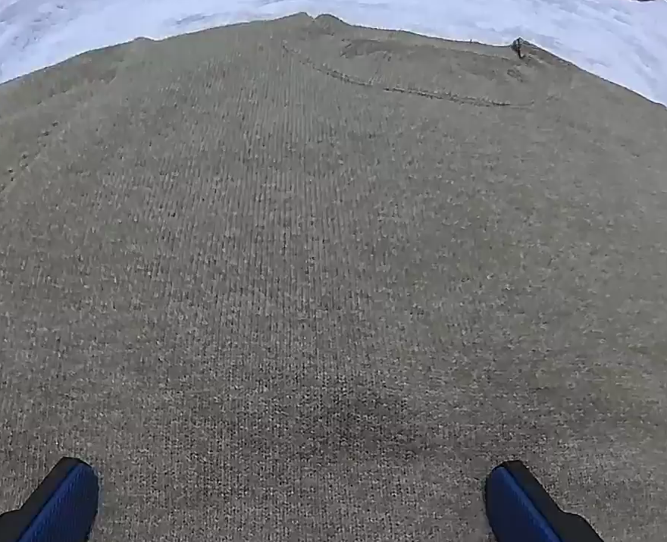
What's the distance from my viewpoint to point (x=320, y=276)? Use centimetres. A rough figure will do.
The camera is 13 centimetres from point (x=320, y=276).
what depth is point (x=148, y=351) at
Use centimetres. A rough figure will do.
11 centimetres.
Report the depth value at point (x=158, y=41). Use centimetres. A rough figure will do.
22 centimetres from the camera.
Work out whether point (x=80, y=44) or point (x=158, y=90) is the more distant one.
The more distant is point (x=80, y=44).
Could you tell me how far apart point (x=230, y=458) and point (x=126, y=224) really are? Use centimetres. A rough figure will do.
Best guess: 8 centimetres.
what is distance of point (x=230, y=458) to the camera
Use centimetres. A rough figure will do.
Its depth is about 9 centimetres.
